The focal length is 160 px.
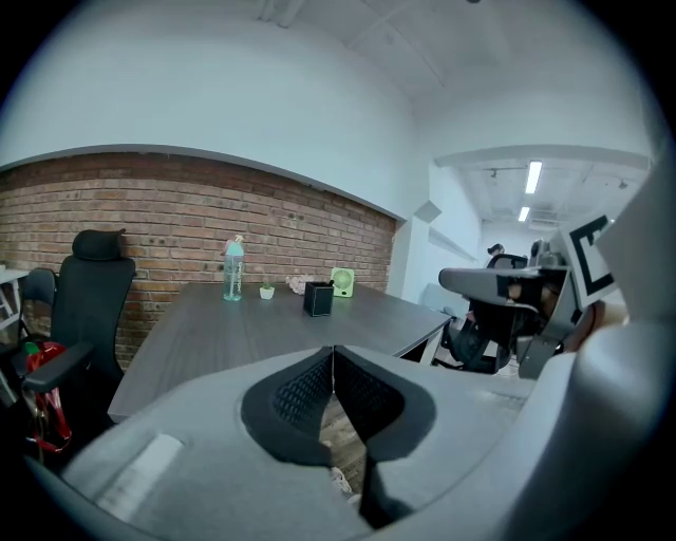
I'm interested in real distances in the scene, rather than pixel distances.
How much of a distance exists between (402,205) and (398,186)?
189 mm

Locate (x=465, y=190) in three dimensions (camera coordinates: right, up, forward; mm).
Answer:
(2976, 1811, 2894)

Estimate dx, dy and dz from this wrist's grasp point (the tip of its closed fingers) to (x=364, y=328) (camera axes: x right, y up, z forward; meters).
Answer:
(0.095, -0.165, 0.451)

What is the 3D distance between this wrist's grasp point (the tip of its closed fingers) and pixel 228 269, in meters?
0.66

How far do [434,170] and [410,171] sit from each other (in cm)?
26.9

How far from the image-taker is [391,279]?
1.67 meters

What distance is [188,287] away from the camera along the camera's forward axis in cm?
62.6

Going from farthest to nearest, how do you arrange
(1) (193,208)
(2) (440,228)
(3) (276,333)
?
(2) (440,228) → (1) (193,208) → (3) (276,333)

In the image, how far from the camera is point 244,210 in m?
0.82

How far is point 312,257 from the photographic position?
113.5 centimetres

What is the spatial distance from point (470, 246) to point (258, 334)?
5.00m

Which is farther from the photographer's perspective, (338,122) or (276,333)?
(338,122)

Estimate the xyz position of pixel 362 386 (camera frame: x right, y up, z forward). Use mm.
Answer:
(14, -65, 76)

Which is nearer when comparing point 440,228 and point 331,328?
point 331,328

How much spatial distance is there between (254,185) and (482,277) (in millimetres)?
1070

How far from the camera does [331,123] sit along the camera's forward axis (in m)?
0.87

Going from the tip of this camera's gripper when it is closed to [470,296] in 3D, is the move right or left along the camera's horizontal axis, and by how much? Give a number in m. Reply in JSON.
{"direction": "right", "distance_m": 0.124}

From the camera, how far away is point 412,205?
1474 millimetres

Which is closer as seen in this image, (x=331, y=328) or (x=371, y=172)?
(x=331, y=328)

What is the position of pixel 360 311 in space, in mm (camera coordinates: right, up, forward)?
(112, -199, 726)

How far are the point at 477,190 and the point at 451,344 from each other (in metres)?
4.47

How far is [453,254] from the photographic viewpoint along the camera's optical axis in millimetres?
2911

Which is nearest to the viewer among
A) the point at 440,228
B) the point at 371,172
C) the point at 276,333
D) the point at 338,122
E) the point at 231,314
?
the point at 276,333

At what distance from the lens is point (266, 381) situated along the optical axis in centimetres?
6.3

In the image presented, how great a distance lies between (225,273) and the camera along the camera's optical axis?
589mm

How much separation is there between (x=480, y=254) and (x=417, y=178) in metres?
5.41

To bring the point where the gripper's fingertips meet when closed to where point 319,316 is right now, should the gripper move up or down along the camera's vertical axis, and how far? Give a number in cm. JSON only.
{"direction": "down", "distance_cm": 13.6}
